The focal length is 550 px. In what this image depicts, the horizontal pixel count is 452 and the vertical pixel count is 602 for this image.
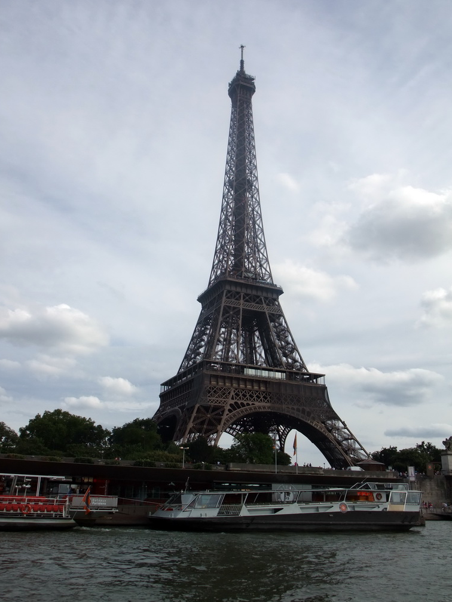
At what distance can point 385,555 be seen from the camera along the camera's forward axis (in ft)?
87.8

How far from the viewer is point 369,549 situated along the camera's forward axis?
28798 mm

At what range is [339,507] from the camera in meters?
39.4

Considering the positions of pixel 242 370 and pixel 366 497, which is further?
pixel 242 370

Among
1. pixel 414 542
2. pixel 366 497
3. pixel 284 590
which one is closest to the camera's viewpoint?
pixel 284 590

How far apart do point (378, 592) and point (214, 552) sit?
9.86 m

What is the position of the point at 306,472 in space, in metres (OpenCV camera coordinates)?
(8.95, 19.13, 61.05)

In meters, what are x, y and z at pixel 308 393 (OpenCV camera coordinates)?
(10.94, 12.28, 72.46)

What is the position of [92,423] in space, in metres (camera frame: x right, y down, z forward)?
(-18.73, 17.31, 76.96)

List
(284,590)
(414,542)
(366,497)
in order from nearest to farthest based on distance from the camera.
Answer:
(284,590) → (414,542) → (366,497)

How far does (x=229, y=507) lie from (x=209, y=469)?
1572 cm

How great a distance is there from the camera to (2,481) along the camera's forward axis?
42993 mm

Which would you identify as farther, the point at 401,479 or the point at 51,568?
the point at 401,479

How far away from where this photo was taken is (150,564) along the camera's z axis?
22074mm

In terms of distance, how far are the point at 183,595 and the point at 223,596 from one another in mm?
1229

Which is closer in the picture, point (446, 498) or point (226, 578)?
point (226, 578)

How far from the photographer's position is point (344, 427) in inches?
2786

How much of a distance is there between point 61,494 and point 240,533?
15.4 meters

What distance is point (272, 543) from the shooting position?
30.6 meters

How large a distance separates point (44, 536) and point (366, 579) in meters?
18.6

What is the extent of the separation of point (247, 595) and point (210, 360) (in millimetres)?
53344

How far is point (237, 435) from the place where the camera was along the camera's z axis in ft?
234

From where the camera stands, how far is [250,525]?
37.3 meters
